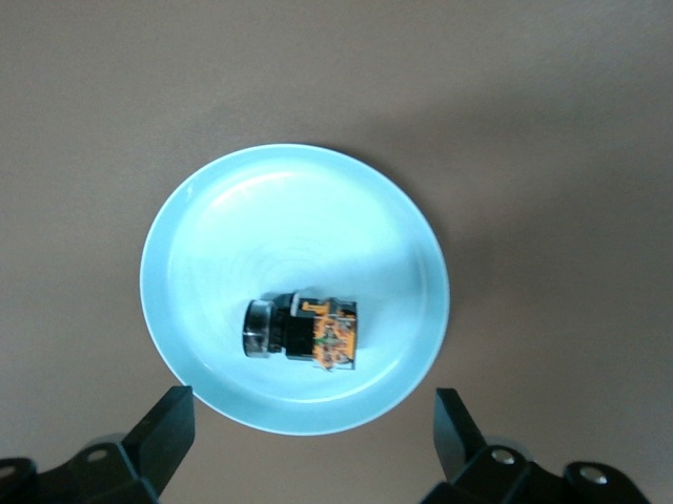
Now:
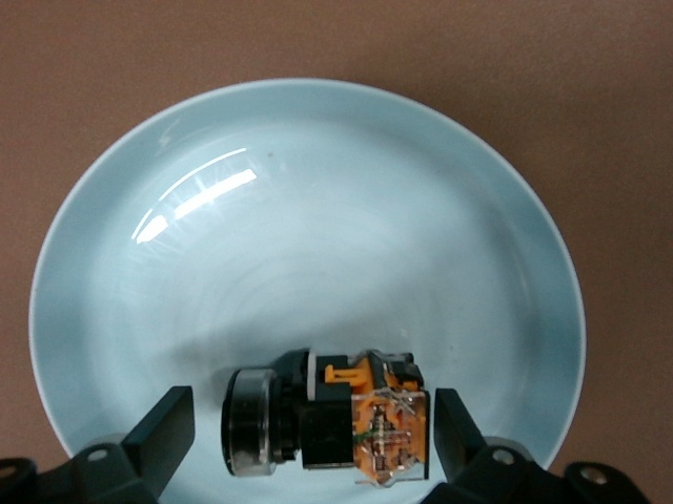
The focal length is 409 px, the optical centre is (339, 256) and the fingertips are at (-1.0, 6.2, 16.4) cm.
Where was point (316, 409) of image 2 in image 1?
[294, 321]
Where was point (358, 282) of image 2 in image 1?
[328, 257]
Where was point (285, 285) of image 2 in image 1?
[285, 253]
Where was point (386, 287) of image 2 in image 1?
[344, 261]
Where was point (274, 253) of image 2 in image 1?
[281, 235]
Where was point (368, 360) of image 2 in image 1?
[329, 302]
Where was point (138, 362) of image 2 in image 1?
[195, 291]
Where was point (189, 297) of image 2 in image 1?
[229, 255]
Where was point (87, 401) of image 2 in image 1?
[166, 313]
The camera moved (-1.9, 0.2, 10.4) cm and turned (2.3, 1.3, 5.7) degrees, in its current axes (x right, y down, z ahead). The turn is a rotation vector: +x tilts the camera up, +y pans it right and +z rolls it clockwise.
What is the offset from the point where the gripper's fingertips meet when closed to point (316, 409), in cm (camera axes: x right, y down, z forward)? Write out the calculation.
In image 1: (294, 321)
Lens distortion: small
With the camera's turn undone = (294, 321) rotated by (-2.3, -1.3, -5.7) degrees = (292, 343)
Parallax in y = 343 − 409 = -66 px
Pixels from centre = 343 − 256 = 87 px
Depth = (focal length × move down − pixels from centre × move ahead) ÷ parallax = (409 × 0.2 − 87 × 10.4) ÷ (-66) = (81.8 − 904.8) ÷ (-66) = -823 ÷ (-66) = 12.5 cm
Right of the camera = (x − centre x) × depth ÷ focal length = (316 − 339) × 12.5 ÷ 409 = -0.7 cm
Down from the camera = (y − centre y) × depth ÷ focal length = (409 − 256) × 12.5 ÷ 409 = 4.7 cm
From the fingertips = (right, down, depth) − fingertips = (-0.7, 4.7, 12.5) − (-1.0, 6.2, 16.4) = (0.3, -1.5, -3.9) cm
Would closing now pinch that exact spot? no
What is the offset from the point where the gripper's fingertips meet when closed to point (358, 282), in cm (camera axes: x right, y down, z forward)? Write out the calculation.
In image 1: (328, 257)
Lens distortion: small
With the camera's turn undone = (328, 257) rotated by (-2.3, -1.3, -5.7) degrees = (320, 275)
Parallax in x = 320 − 358 = -38 px
Pixels from centre = 320 − 339 = -19 px
Depth = (focal length × move right − pixels from centre × move ahead) ÷ parallax = (409 × (-1.9) − (-19) × 10.4) ÷ (-38) = (-777.1 − (-197.6)) ÷ (-38) = -579.5 ÷ (-38) = 15.2 cm
Right of the camera = (x − centre x) × depth ÷ focal length = (358 − 339) × 15.2 ÷ 409 = 0.7 cm
Down from the camera = (y − centre y) × depth ÷ focal length = (282 − 256) × 15.2 ÷ 409 = 1.0 cm
From the fingertips = (right, down, depth) − fingertips = (0.7, 1.0, 15.2) − (-1.0, 6.2, 16.4) = (1.7, -5.2, -1.2) cm
Would closing now pinch that exact spot? no
